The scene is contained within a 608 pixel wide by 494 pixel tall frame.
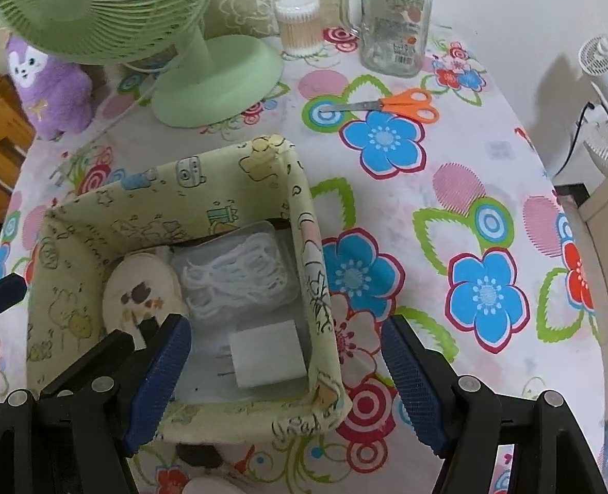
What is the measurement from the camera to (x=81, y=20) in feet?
0.477

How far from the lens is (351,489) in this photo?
0.592 ft

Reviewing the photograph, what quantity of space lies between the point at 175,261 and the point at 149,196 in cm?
5.9

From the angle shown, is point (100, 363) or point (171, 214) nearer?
point (100, 363)

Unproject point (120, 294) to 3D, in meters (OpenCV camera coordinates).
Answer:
(-0.139, 0.037, 0.211)

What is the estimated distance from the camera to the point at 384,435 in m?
0.195

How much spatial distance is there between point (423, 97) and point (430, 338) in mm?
255

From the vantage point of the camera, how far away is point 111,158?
0.326 meters

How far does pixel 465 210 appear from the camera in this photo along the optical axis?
0.829 ft

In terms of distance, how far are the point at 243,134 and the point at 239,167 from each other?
14.7cm

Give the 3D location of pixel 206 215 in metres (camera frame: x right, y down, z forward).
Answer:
(-0.069, -0.022, 0.217)

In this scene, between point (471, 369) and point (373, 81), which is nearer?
point (471, 369)

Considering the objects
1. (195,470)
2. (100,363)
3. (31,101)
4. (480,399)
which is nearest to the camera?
(480,399)

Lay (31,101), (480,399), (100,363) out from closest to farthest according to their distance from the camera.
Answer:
(480,399)
(100,363)
(31,101)

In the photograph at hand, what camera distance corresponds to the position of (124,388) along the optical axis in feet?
0.228

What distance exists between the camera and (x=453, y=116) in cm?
29.5

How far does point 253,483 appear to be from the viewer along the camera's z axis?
0.188 m

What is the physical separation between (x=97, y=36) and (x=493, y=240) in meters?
0.368

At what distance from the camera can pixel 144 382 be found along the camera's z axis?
0.074 metres

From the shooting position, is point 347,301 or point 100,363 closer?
point 100,363

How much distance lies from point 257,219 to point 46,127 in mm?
392

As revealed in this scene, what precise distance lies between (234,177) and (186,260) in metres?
0.081

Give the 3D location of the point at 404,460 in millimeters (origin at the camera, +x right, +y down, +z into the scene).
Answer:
(75, 155, 185)
